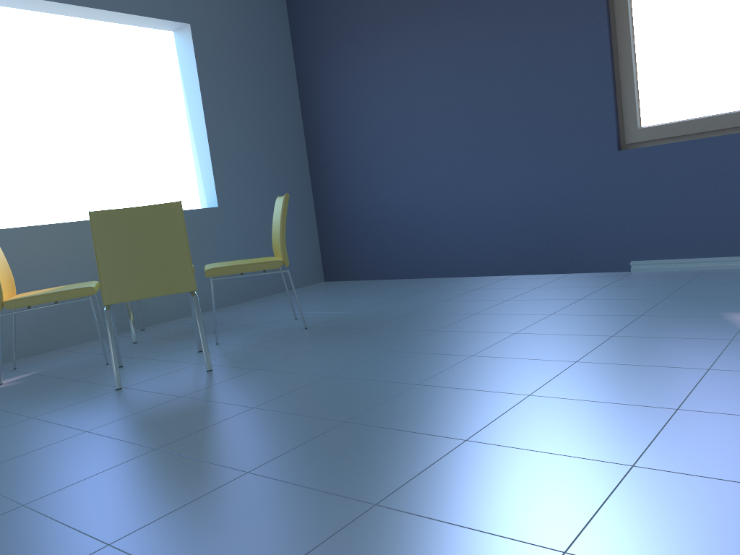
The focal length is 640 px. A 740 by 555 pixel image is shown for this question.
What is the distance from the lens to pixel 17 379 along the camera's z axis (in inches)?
116

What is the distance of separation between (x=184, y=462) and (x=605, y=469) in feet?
3.32

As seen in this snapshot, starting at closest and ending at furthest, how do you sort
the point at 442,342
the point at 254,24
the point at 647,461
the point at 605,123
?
the point at 647,461
the point at 442,342
the point at 605,123
the point at 254,24

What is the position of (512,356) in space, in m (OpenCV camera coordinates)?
(0.50, 0.28, 2.24)

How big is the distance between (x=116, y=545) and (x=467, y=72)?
146 inches

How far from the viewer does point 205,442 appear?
5.79ft

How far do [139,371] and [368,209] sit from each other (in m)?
2.57

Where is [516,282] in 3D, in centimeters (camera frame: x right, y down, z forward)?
(91, 3, 398)

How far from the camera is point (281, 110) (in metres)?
5.06

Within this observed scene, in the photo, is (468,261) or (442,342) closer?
(442,342)

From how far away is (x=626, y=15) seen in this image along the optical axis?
11.9ft

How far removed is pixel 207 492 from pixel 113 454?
472mm

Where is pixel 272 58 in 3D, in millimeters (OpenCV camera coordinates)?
(-760, -1714, 5009)

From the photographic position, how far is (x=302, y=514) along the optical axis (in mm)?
1270

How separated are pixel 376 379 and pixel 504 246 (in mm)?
2361

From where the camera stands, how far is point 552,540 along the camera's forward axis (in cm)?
106

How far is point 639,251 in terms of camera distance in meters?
3.75

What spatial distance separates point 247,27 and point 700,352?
158 inches

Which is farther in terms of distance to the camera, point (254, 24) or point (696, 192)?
point (254, 24)

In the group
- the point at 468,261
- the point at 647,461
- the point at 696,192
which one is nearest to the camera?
the point at 647,461

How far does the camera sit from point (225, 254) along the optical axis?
460 cm

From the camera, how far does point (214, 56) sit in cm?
457

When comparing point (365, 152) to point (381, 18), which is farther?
point (365, 152)
